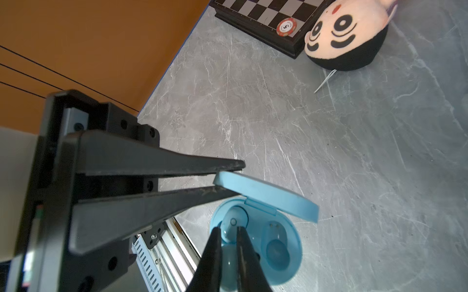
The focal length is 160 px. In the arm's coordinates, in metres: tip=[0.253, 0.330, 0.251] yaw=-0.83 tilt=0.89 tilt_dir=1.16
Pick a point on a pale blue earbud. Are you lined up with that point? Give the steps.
Pale blue earbud: at (233, 219)
Where the gripper would land if lowered straight down: (232, 232)
Gap right in the picture ≈ 0.001 m
Gap up in the picture ≈ 0.007 m
Picture right, in the arm's axes = (cos(yaw), sin(yaw)) = (cos(-0.83), sin(-0.83)) = (0.675, -0.738)
Picture up, in the arm's axes = (-sin(yaw), cos(yaw)) = (0.738, 0.675)
Move = gap right · picture right + gap up · picture up = 0.001 · (0.675, -0.738) + 0.007 · (0.738, 0.675) = (0.006, 0.004) m
Goal = tip + move = (0.253, 0.330) + (0.006, 0.004) = (0.259, 0.334) m
Distance to move = √(0.006² + 0.004²) = 0.007 m
Lined up (within 0.02 m)? 0.007 < 0.02, so yes
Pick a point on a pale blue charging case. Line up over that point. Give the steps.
Pale blue charging case: at (278, 268)
Where the gripper would land if lowered straight down: (232, 232)
Gap right in the picture ≈ 0.024 m
Gap up in the picture ≈ -0.018 m
Picture right, in the arm's axes = (cos(yaw), sin(yaw)) = (cos(-0.83), sin(-0.83)) = (0.675, -0.738)
Picture up, in the arm's axes = (-sin(yaw), cos(yaw)) = (0.738, 0.675)
Move = gap right · picture right + gap up · picture up = 0.024 · (0.675, -0.738) + (-0.018) · (0.738, 0.675) = (0.003, -0.030) m
Goal = tip + move = (0.253, 0.330) + (0.003, -0.030) = (0.256, 0.300) m
Distance to move = √(0.003² + (-0.030)²) = 0.030 m
Lined up before moving (within 0.02 m)? 0.030 ≥ 0.02, so no
